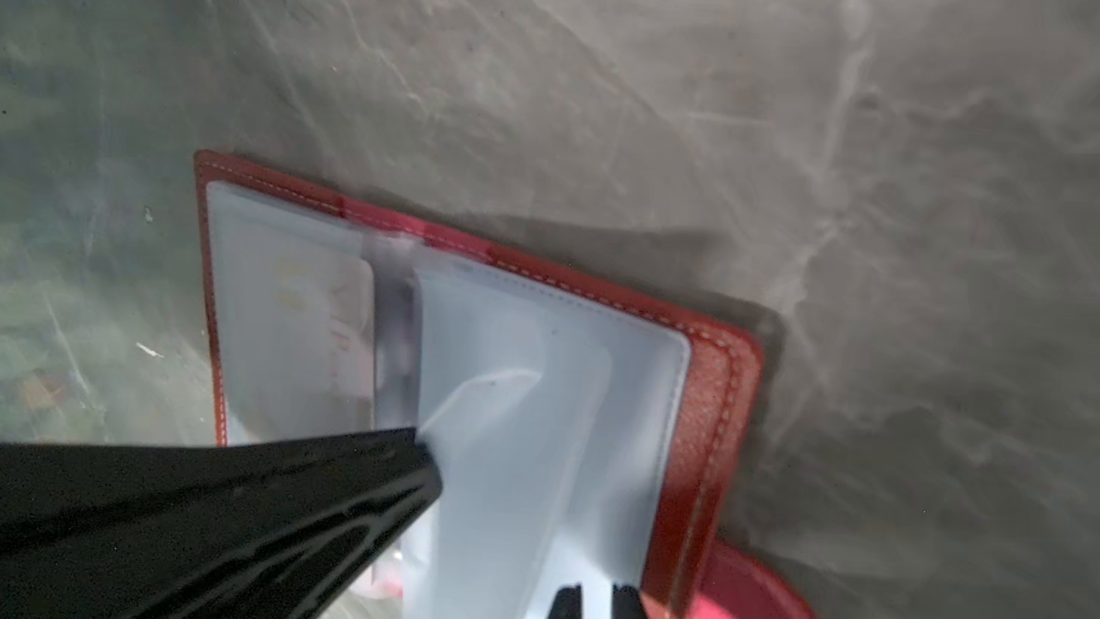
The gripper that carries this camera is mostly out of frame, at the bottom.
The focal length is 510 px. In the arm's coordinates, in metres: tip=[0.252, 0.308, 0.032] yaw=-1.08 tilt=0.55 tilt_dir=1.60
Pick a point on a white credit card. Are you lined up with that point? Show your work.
White credit card: pixel (291, 274)
Where the gripper would land: (616, 568)
Offset right in the image ≈ -0.096 m
Offset up in the image ≈ 0.051 m
Image right, in the arm's axes = (cos(yaw), sin(yaw)) = (cos(-1.08), sin(-1.08)) = (0.471, -0.882)
Image up, in the arm's axes = (-sin(yaw), cos(yaw)) = (0.882, 0.471)
Move = offset right · image right + offset up · image up = -0.096 · (0.471, -0.882) + 0.051 · (0.882, 0.471) = (0.000, 0.109) m
New position = tip + move = (0.252, 0.308) + (0.000, 0.109) = (0.252, 0.417) m
Length of the move = √(0.000² + 0.109²) = 0.109 m
Lined up (within 0.02 m)? 0.109 ≥ 0.02, so no
